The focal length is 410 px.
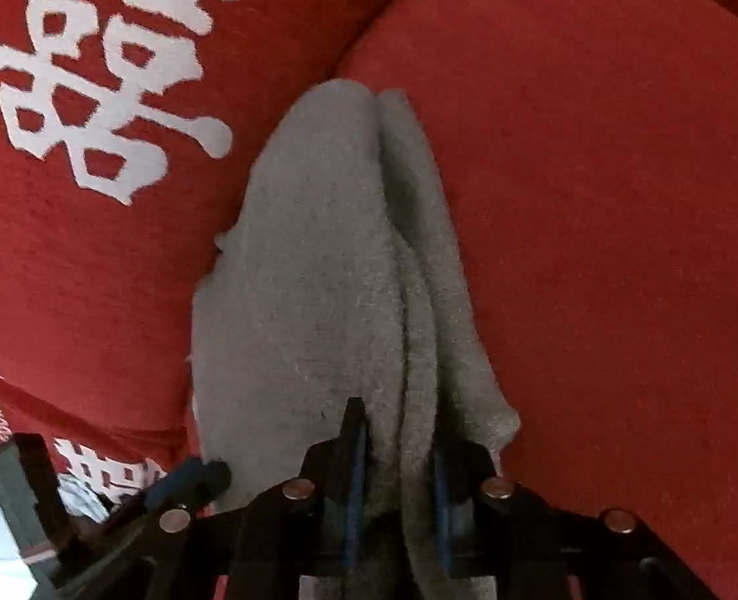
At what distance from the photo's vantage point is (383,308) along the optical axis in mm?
116

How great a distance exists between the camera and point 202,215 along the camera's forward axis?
0.280 m

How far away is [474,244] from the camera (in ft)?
0.470

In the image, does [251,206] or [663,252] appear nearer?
[663,252]

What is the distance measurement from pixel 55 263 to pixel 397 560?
0.321 metres

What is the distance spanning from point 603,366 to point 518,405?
3.2 cm

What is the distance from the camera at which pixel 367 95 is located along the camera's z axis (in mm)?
154

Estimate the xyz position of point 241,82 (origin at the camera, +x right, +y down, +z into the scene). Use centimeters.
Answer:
(-7.6, -12.7, 20.7)

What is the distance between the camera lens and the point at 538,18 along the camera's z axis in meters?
0.126

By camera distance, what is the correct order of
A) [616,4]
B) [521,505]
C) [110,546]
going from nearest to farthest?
1. [521,505]
2. [616,4]
3. [110,546]

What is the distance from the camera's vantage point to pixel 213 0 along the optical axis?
0.160 meters

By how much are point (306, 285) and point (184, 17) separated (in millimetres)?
164

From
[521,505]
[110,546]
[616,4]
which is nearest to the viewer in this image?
[521,505]

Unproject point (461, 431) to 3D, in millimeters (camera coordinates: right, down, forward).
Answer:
(27, 38, 112)

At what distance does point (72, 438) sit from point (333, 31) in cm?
74.6

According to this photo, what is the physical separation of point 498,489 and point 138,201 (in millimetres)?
270

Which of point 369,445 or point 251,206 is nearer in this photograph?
point 369,445

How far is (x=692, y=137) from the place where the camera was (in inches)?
3.31

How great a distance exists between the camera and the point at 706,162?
81 mm

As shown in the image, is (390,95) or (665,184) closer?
(665,184)

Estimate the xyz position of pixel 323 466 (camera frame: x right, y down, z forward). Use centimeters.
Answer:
(-1.1, 4.0, 9.4)

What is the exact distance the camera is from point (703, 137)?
8.1cm

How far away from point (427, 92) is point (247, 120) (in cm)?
12.1
